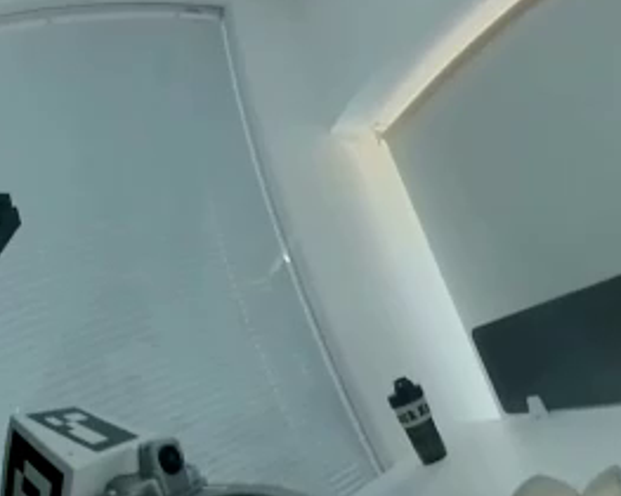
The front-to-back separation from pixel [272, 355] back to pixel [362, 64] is 16.6 cm.
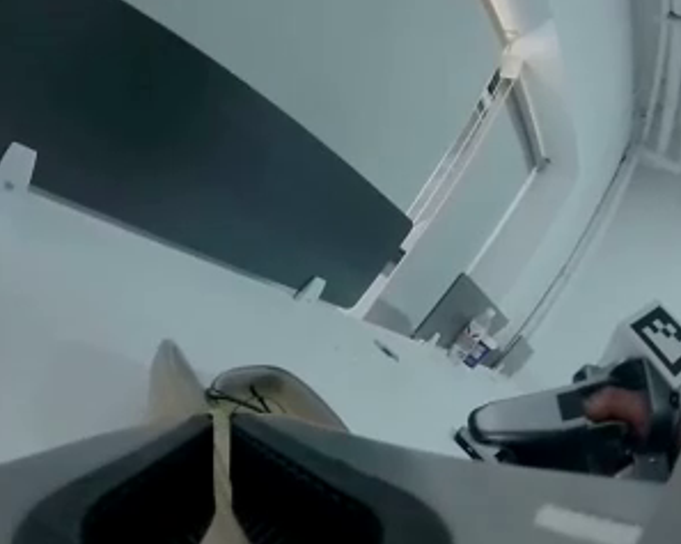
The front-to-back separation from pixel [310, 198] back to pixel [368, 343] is 17.5 cm.
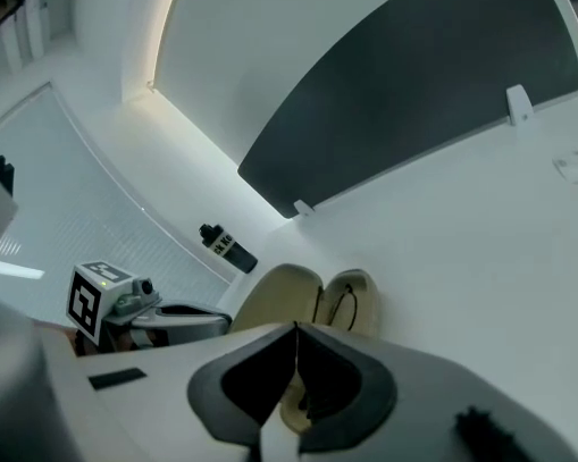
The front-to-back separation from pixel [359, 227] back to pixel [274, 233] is 39.9 cm.
